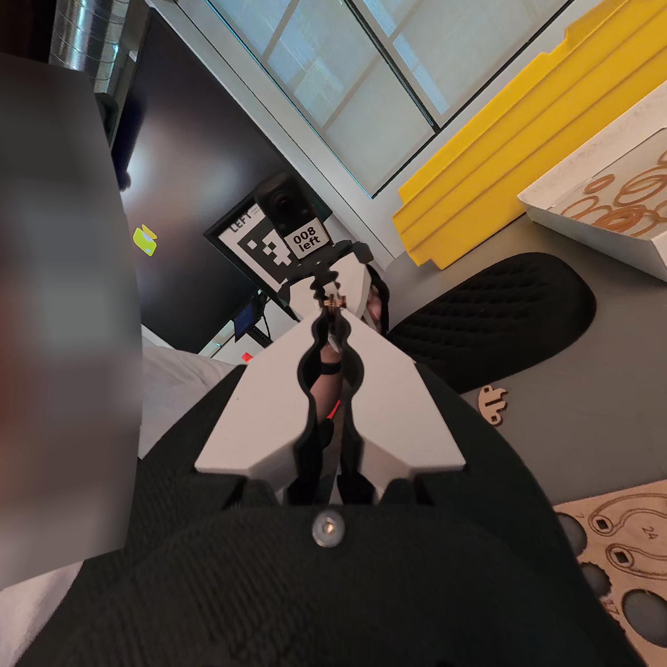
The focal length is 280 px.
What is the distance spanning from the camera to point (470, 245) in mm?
352

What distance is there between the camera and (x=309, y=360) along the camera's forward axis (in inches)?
3.95

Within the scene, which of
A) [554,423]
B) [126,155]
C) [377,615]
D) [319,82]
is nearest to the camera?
[377,615]

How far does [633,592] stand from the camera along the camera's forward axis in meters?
0.091

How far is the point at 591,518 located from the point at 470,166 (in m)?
0.319

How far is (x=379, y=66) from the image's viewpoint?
2.112 metres

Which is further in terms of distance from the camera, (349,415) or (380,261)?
(380,261)

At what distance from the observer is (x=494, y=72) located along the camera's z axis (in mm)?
1978

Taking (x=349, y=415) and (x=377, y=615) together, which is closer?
(x=377, y=615)

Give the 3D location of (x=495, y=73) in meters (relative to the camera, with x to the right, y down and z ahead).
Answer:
(1.145, -1.840, 1.981)

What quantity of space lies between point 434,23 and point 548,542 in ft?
9.657

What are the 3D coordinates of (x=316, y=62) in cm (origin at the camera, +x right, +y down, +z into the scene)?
(-13.5, -212.5, 219.0)

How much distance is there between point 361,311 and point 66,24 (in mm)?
2955

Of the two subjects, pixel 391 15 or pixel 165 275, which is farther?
pixel 391 15

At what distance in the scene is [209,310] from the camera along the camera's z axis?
5.751 feet

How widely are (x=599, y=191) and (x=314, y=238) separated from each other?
0.260 metres

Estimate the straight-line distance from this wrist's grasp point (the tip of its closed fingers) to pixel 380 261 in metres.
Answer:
2.724

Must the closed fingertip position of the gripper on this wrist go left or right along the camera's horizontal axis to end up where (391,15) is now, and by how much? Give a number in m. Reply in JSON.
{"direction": "right", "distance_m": 0.408}

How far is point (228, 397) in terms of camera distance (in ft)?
0.269

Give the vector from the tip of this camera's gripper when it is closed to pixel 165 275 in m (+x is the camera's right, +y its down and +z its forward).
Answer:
(-1.002, -0.332, 1.518)

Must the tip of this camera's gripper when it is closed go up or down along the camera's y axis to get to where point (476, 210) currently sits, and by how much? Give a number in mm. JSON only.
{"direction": "up", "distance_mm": 130}

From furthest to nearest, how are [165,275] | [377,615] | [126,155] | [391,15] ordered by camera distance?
[391,15]
[165,275]
[126,155]
[377,615]

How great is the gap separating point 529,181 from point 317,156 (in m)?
2.605

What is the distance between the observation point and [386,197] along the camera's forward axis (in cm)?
251.9

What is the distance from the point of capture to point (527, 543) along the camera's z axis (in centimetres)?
5.2

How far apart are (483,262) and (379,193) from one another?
2.512m

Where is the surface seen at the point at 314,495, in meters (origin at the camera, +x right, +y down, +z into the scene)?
(-0.023, 0.192, 0.332)
